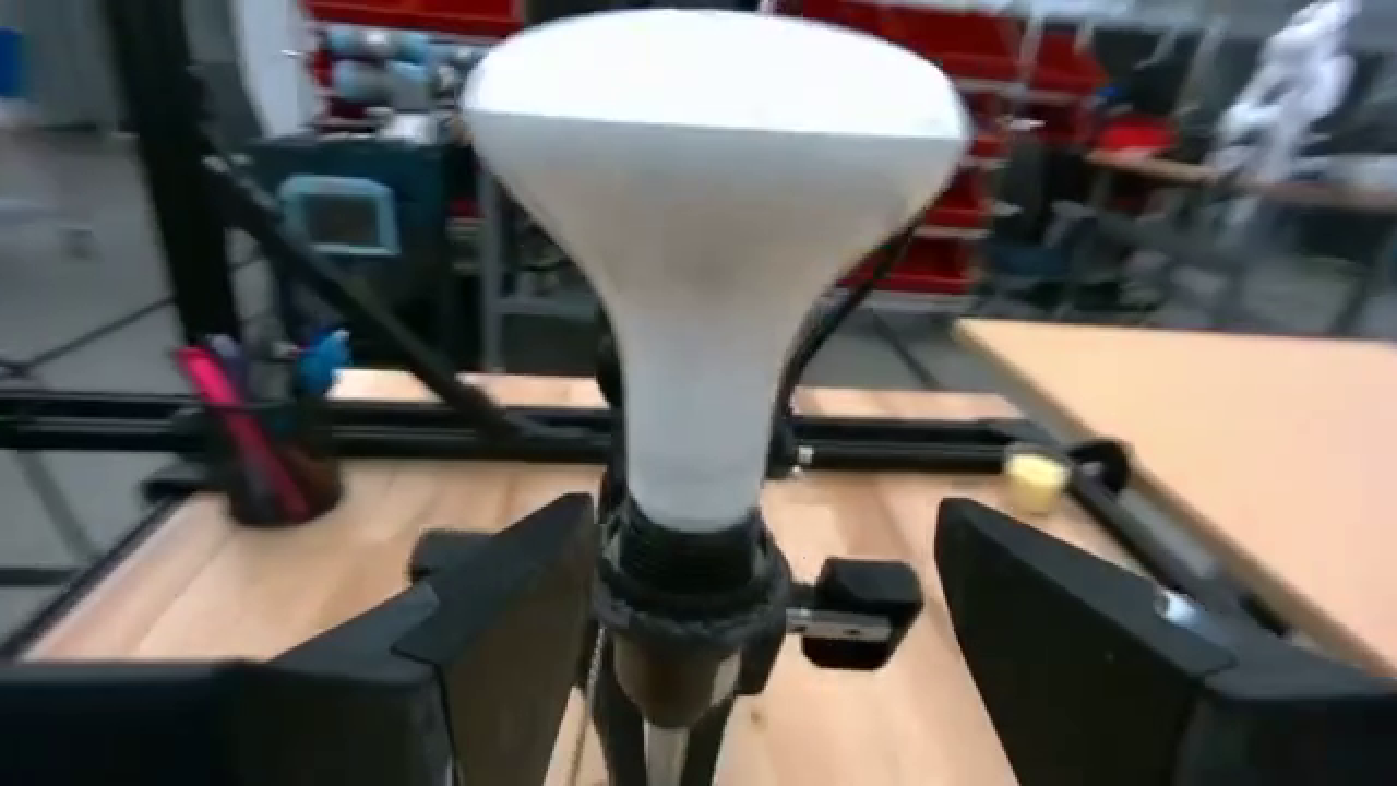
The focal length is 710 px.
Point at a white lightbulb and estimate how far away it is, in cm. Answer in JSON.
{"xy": [721, 145], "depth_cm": 10.6}
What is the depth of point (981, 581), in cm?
9.1
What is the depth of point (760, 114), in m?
0.105
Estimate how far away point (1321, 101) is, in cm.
233.8
